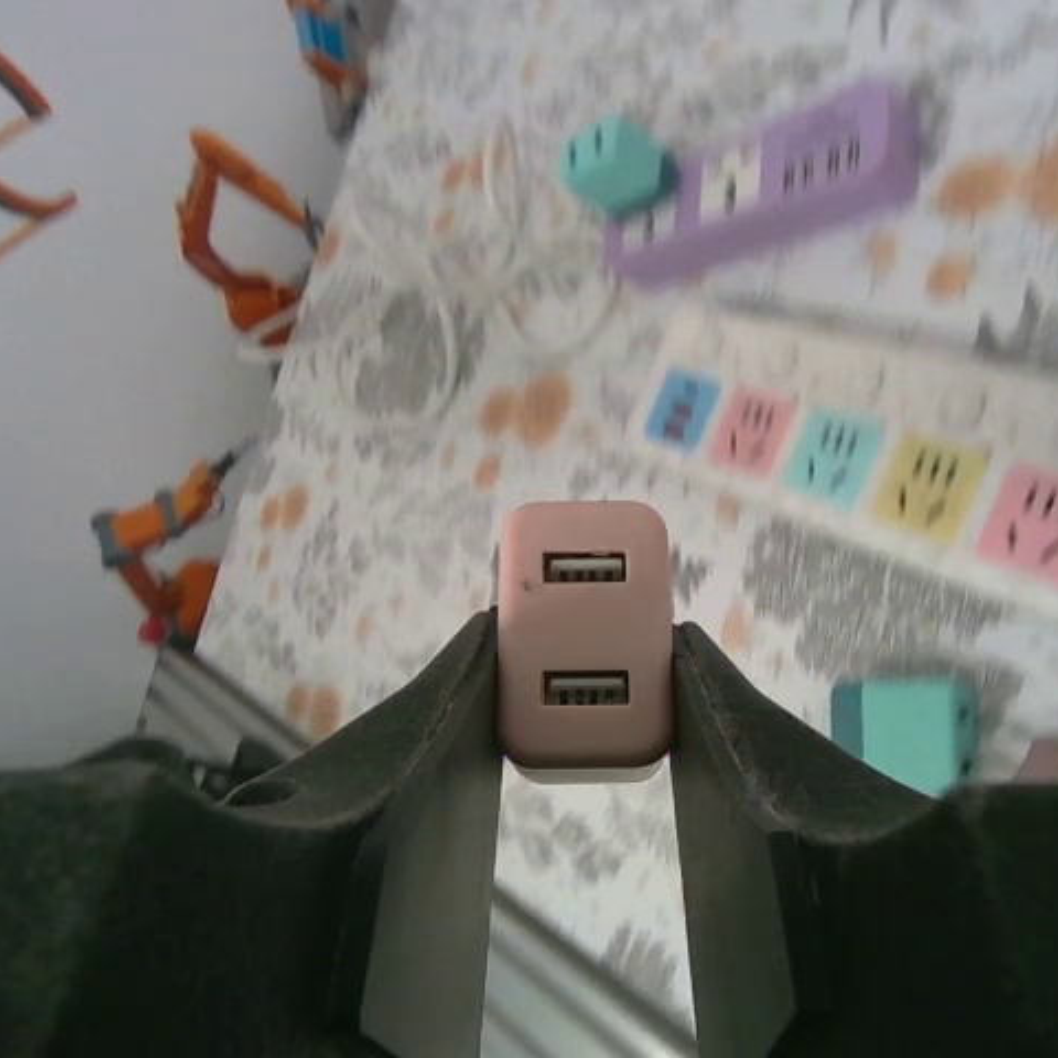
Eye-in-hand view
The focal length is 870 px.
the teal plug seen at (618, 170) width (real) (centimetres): 4.9
